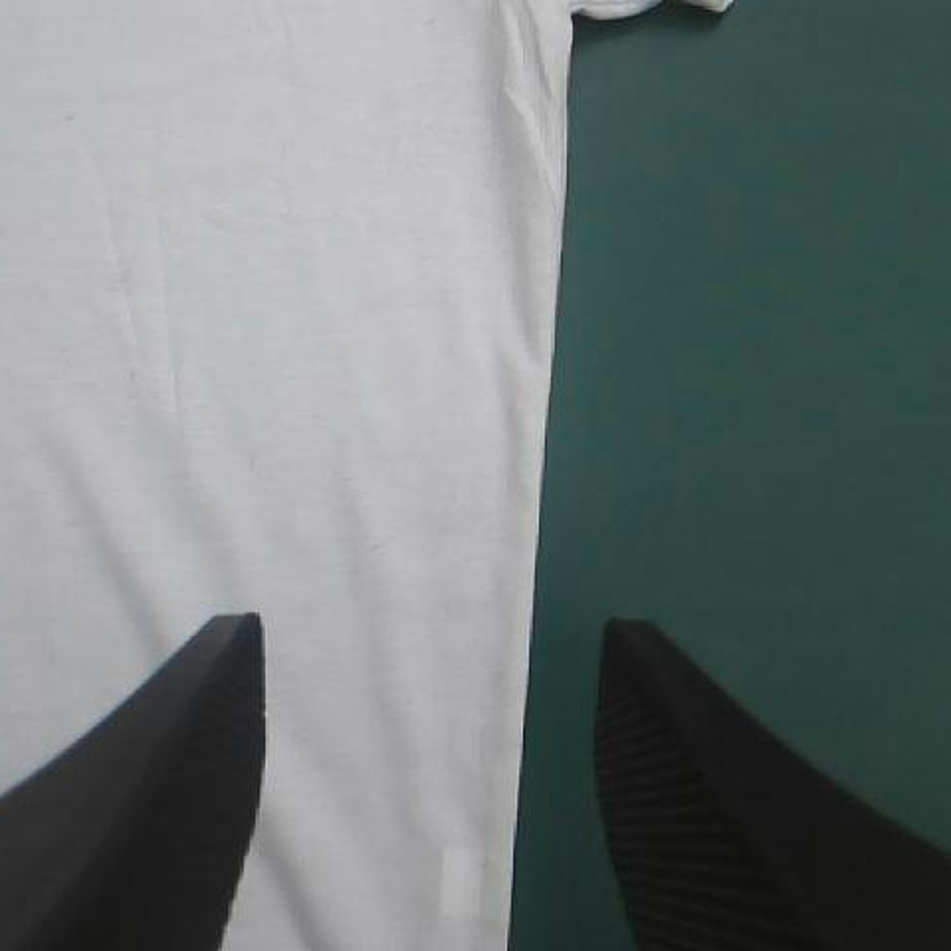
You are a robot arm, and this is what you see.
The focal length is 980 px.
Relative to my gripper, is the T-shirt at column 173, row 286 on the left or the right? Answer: Left
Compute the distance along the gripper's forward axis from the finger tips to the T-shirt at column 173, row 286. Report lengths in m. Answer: 0.26 m
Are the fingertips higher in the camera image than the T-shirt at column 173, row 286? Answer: No
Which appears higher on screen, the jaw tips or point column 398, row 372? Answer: Point column 398, row 372
